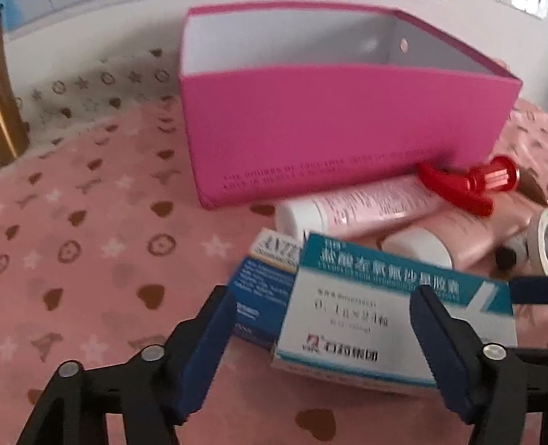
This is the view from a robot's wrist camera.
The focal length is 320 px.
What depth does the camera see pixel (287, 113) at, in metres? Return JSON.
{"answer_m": 0.188}
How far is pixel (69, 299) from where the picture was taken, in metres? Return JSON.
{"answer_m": 0.176}
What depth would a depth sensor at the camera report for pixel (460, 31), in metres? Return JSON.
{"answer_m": 0.406}
